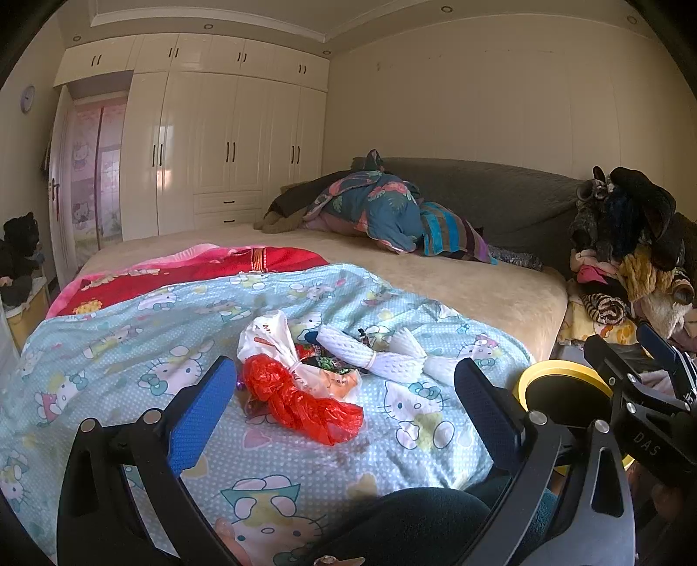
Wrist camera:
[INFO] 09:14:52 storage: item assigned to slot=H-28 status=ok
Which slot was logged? The logged slot was H-28.
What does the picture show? It shows a messy bedroom with bags and white bundles on a blue cartoon-print cover, viewed between dark gripper arms.
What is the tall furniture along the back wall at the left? White built-in wardrobe cabinets.
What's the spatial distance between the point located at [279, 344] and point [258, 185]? 2.85 meters
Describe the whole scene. A cluttered bedroom is seen past dark gripper arms, with a light blue cartoon-print cover spread out in front and plastic bags and white bundles lying on it. Behind it are a red patterned cloth, a beige bed surface and a heap of colourful bedding or clothes. White cabinets line the back wall, and a pile of clothes sits on the right.
